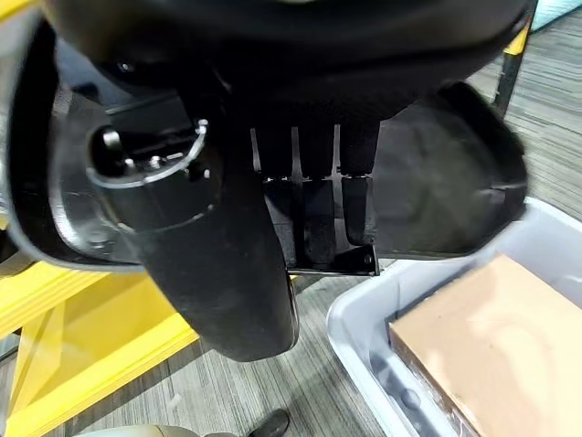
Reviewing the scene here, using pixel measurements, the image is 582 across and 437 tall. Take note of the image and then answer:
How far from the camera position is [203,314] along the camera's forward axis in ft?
0.259

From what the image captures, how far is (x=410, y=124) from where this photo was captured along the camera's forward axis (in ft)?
0.568

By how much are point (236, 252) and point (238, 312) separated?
0.022 meters

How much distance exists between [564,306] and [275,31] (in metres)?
0.603

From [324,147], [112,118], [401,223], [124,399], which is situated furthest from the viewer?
[124,399]

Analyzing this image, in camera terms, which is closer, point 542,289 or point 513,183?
point 513,183

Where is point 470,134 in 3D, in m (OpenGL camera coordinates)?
(0.110, 0.051, -0.171)

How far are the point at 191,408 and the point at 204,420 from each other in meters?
0.059

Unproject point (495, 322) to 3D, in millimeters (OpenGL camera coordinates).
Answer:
(333, -169, -446)

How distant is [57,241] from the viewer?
0.120 meters

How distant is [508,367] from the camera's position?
40.4 cm

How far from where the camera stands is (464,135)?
171 mm

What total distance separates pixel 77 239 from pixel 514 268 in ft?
1.991

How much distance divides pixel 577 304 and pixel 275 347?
0.559m

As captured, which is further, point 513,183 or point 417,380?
point 417,380

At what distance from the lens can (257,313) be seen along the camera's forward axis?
8.2 cm

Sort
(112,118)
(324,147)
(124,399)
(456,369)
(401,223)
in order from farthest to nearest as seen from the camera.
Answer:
(124,399), (456,369), (401,223), (324,147), (112,118)

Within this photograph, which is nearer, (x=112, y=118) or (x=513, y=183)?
(x=112, y=118)

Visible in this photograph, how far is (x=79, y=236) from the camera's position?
0.401 ft

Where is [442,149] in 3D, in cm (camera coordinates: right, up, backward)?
(9.1, 4.1, -16.7)

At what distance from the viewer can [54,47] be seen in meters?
0.138

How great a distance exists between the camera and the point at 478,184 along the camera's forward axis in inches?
6.29

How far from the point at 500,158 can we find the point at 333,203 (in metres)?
0.123
